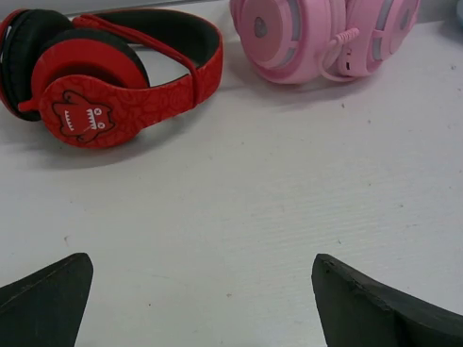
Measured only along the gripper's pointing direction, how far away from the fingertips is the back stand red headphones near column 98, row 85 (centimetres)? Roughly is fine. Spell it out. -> Fifteen centimetres.
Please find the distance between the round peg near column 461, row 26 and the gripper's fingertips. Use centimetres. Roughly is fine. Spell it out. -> Can't see any round peg.
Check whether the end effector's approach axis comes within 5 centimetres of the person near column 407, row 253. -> Not in this picture.
